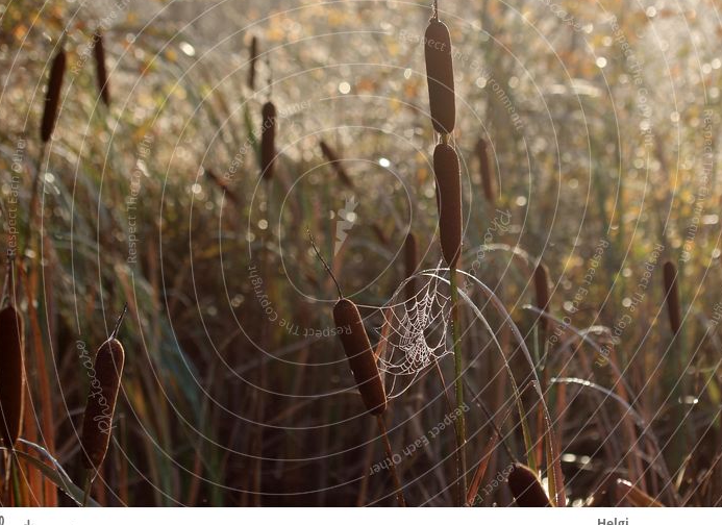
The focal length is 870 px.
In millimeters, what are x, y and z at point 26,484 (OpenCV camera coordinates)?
(-477, 317, 1233)

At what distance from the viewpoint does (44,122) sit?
1.36 metres

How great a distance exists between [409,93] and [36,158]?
5.52ft

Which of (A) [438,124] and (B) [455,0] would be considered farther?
(B) [455,0]

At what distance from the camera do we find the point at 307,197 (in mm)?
2420

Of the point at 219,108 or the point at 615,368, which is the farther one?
the point at 219,108

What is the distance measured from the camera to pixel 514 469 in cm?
92

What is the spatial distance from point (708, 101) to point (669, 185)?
1.40 feet

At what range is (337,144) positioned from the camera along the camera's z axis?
273 cm

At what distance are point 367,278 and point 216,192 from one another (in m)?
0.59

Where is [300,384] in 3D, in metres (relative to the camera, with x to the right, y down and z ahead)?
(-0.16, 0.32, 2.29)

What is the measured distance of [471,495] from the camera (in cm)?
112

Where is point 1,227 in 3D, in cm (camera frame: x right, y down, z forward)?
(-89, -9, 214)

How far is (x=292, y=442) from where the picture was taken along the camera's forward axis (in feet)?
7.16

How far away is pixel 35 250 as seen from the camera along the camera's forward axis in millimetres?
1898

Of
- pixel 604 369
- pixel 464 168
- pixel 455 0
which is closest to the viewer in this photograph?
pixel 604 369

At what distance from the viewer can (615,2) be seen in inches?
162

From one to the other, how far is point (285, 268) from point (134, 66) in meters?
1.09

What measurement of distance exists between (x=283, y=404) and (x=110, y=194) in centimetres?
85

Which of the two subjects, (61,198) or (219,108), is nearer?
(61,198)

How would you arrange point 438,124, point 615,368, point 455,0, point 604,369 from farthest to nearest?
point 455,0, point 604,369, point 615,368, point 438,124

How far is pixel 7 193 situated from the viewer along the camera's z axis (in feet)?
6.93

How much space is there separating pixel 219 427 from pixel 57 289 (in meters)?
0.53
